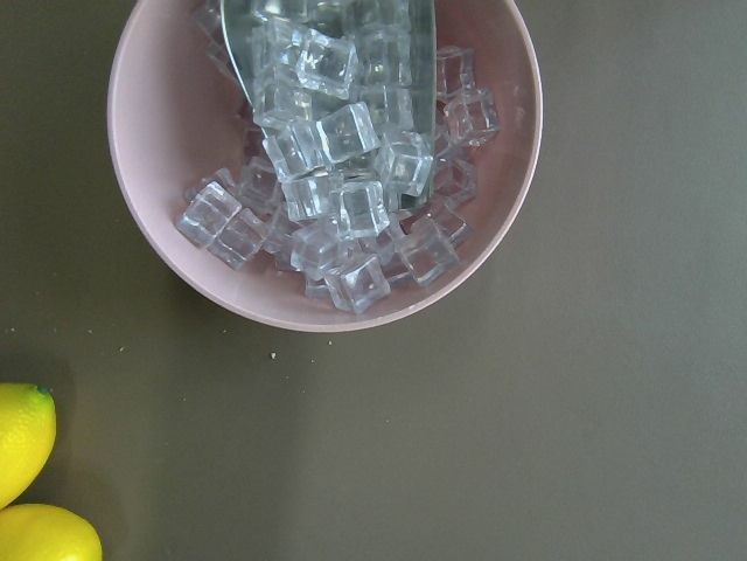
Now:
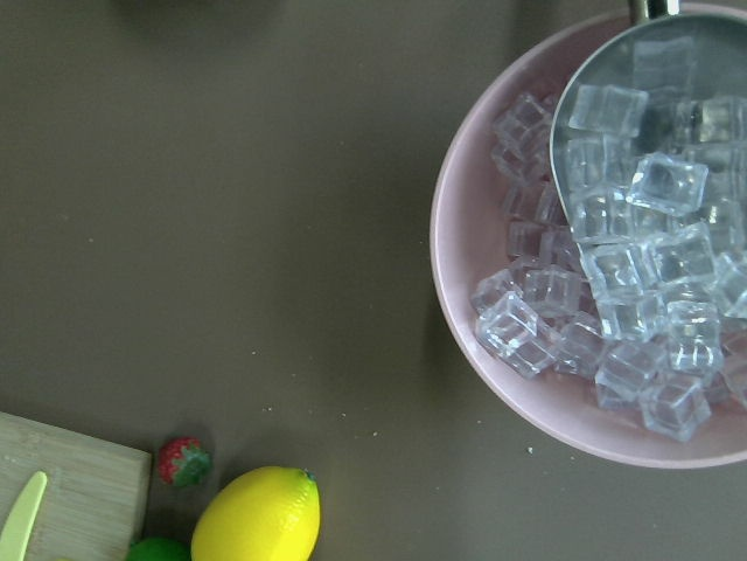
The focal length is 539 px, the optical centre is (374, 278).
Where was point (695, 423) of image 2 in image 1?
[373, 298]
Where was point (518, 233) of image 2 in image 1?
[247, 138]
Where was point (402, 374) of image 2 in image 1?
[148, 287]
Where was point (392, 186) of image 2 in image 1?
hidden
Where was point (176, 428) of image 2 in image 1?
out of view
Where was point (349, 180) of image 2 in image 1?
[91, 91]
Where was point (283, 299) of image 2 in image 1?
[24, 214]
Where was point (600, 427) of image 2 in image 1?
[293, 307]
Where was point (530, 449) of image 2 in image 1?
[273, 354]
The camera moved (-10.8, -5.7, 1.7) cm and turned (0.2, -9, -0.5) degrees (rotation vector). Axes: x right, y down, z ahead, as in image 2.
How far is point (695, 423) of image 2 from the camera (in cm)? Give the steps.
Match in image 1: (373, 298)
Lens distortion: small
With the camera's turn undone = (373, 298) rotated by (-0.2, 9, 0.5) degrees = (458, 301)
Parallax in x = 458 - 695 = -237 px
Pixels from centre = 458 - 374 = 84 px
Depth = (focal length * move right - pixels from centre * move ahead) / parallax = (539 * (-10.8) - 84 * 1.7) / (-237) = (-5821.2 - 142.8) / (-237) = -5964 / (-237) = 25.2 cm
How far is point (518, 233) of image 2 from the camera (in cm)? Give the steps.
Match in image 1: (247, 138)
Lens distortion: small
With the camera's turn undone = (247, 138) rotated by (-0.2, 9, 0.5) degrees = (335, 143)
Parallax in x = 335 - 518 = -183 px
Pixels from centre = 335 - 374 = -39 px
Depth = (focal length * move right - pixels from centre * move ahead) / parallax = (539 * (-10.8) - (-39) * 1.7) / (-183) = (-5821.2 - (-66.3)) / (-183) = -5754.9 / (-183) = 31.4 cm
